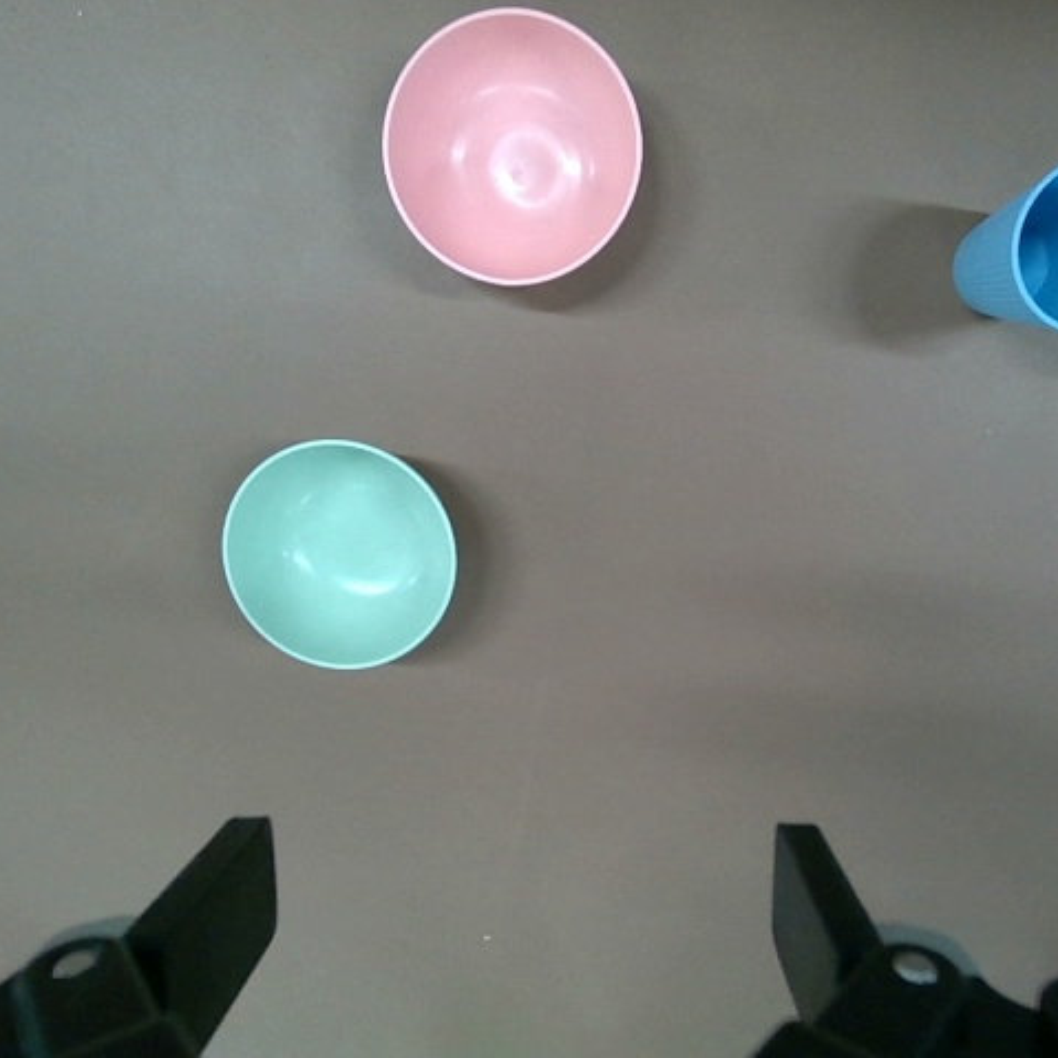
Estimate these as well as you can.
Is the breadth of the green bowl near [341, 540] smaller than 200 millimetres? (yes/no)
yes
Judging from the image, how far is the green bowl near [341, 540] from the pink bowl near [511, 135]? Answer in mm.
259
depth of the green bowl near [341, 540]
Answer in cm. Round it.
53
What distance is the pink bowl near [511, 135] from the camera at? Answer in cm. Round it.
48
